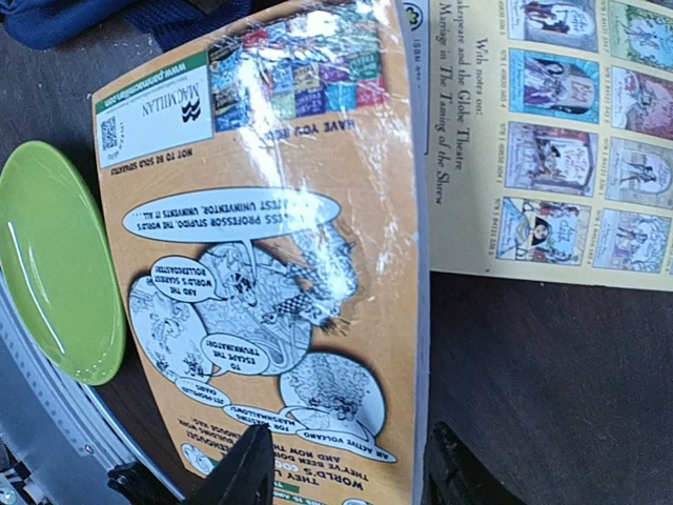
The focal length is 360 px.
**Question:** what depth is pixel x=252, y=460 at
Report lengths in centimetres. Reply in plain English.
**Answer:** From where the picture was taken, pixel x=252, y=460 is about 7.4 centimetres away.

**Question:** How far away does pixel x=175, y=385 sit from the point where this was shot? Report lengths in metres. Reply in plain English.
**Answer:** The distance between the lens and pixel x=175, y=385 is 0.138 metres.

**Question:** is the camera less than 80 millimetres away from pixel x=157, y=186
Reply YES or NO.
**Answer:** NO.

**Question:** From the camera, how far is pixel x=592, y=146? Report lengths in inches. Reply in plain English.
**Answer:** Pixel x=592, y=146 has a depth from the camera of 3.6 inches.

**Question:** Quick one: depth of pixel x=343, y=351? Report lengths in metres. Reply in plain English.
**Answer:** Pixel x=343, y=351 lies at roughly 0.100 metres from the camera.

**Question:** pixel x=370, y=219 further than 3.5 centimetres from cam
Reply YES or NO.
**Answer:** YES.

